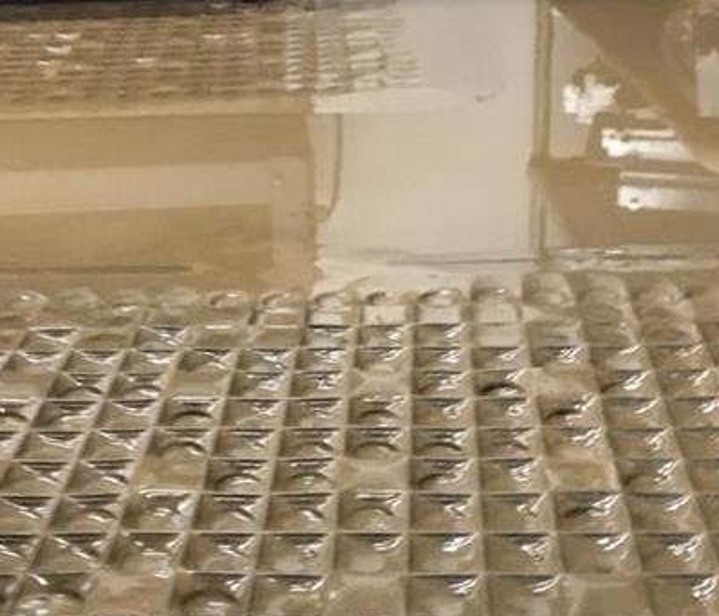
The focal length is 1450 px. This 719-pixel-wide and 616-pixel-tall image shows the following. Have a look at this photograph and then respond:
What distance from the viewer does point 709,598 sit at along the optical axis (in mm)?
869

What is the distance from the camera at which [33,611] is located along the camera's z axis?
0.88m

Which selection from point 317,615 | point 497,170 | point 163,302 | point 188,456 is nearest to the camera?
point 317,615

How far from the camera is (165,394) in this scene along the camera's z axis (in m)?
1.14

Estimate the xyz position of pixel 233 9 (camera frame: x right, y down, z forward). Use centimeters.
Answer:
(-20, -49, 236)

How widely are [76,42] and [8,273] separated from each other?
2.95 ft

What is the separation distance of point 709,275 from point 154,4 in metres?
1.38

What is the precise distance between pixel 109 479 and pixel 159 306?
30cm

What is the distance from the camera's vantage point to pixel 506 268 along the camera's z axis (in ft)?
4.41

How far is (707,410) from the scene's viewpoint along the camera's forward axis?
1082 millimetres

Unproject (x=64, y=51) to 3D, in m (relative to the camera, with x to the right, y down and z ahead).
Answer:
(-0.44, -0.38, 2.14)

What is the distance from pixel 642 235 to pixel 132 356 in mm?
521

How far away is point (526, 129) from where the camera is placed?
172 centimetres

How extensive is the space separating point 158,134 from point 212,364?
2.06 feet

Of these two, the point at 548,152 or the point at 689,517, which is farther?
the point at 548,152

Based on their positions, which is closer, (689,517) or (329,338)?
(689,517)

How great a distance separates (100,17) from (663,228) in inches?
48.7

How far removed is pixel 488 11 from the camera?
234 cm

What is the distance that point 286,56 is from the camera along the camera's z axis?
2070mm

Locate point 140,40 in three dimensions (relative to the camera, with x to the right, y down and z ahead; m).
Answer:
(-0.33, -0.40, 2.19)

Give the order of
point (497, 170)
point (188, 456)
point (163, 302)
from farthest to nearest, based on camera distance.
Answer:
point (497, 170), point (163, 302), point (188, 456)

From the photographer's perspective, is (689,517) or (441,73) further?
(441,73)

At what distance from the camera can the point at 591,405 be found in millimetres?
1096
